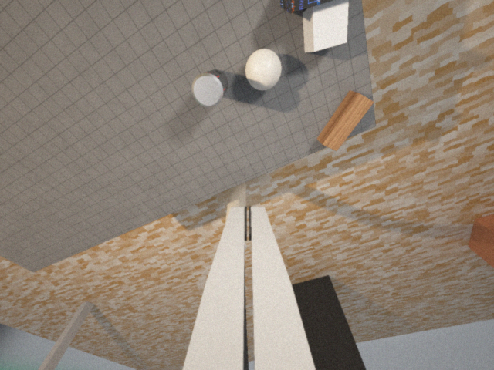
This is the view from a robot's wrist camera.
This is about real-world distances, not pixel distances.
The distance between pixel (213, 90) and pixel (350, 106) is 30.5 cm.
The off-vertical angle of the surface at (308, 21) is 0°.
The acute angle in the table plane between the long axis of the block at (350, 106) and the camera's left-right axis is 66°.
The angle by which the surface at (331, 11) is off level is 0°.
